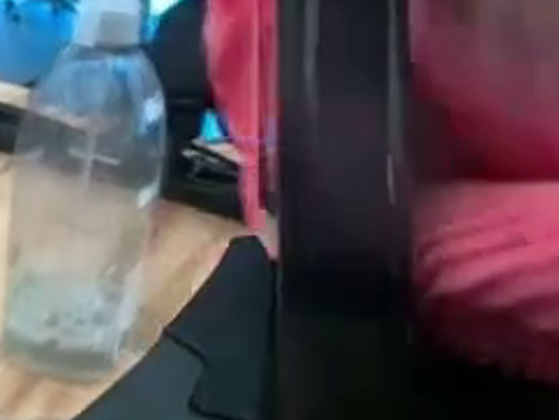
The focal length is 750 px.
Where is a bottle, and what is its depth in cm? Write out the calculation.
Pixel: (93, 132)
Edge pixels: (19, 139), (163, 163)
Size in the image = √((163 - 19)² + (163 - 139)²) = 146 px
True size ≈ 7.9 cm
Distance from the camera = focal length · true size / size in the image = 750 · 7.9 / 146 = 40.6 cm
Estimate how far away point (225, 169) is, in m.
0.700
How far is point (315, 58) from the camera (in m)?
0.066
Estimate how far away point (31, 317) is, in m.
0.426
